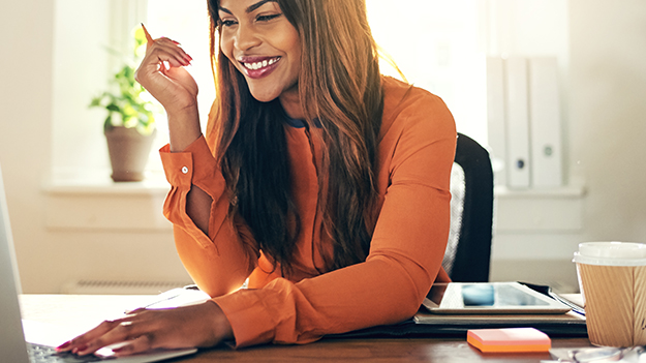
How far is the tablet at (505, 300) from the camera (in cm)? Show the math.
Edge pixels: (422, 304), (565, 304)
Physical span: about 19.0 cm
Apparent span = 565 - 422 = 143 px
Focal length: about 620 px
Depth = focal length * physical span / apparent span = 620 * 19.0 / 143 = 82.4 cm
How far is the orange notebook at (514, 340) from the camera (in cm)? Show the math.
Edge pixels: (467, 340), (550, 340)
Physical span: about 9.0 cm
Apparent span = 550 - 467 = 83 px
Depth = focal length * physical span / apparent span = 620 * 9.0 / 83 = 67.2 cm
